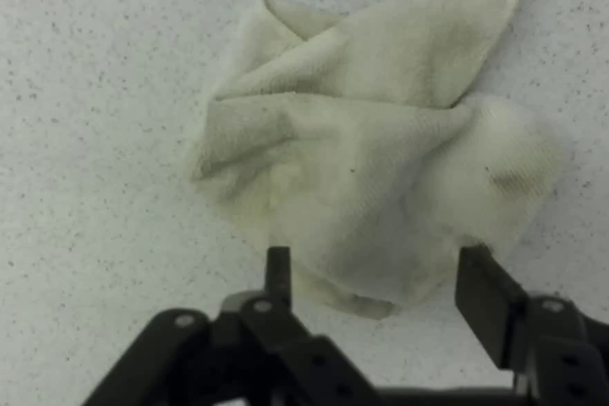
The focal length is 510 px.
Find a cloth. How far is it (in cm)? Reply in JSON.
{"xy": [366, 169], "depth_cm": 22.0}
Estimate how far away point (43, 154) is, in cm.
24.3
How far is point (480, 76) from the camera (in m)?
0.239
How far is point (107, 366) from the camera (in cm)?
30.3
